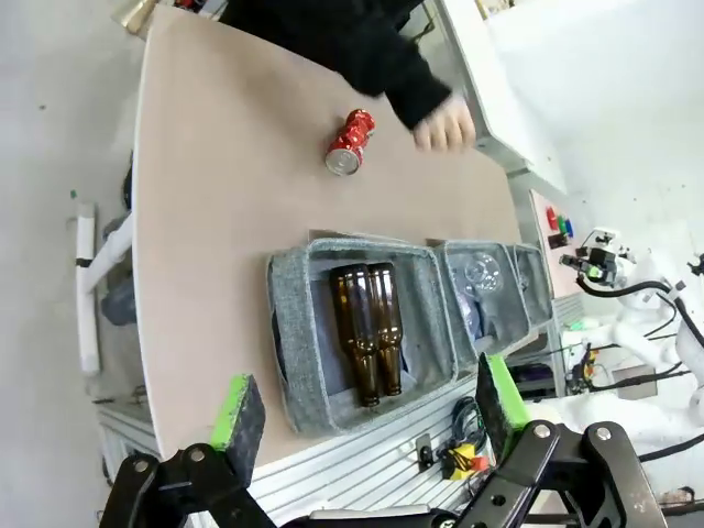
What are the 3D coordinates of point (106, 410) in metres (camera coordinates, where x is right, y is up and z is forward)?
(-0.685, -0.390, 0.909)

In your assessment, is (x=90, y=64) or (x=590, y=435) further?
(x=90, y=64)

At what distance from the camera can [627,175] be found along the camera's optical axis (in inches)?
113.82

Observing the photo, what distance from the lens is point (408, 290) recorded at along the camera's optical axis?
0.656 metres

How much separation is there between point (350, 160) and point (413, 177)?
0.815ft

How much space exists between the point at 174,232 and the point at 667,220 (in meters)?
3.688

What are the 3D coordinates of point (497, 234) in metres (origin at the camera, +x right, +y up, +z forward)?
(0.416, 0.102, 1.097)

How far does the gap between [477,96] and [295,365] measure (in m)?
1.301

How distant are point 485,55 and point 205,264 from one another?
5.738ft

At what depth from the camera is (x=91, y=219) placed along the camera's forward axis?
105.0cm

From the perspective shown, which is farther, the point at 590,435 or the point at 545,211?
the point at 545,211

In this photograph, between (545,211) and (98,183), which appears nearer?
(98,183)

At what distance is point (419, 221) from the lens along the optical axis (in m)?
0.777

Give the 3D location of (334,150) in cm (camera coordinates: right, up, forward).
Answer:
(-2.8, 18.0, 58.0)

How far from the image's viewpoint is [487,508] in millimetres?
76

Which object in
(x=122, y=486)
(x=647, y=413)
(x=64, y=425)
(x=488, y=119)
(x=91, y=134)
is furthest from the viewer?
(x=488, y=119)

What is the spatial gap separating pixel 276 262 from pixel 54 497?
1050 mm

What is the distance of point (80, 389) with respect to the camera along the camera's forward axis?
93.1 cm

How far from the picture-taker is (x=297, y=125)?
577 mm

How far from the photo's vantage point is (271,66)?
56.1 centimetres

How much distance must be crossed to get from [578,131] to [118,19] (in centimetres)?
368.3

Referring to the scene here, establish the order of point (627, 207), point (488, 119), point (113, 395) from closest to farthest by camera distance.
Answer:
point (113, 395) → point (488, 119) → point (627, 207)

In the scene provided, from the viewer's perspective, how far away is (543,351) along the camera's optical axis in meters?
1.999
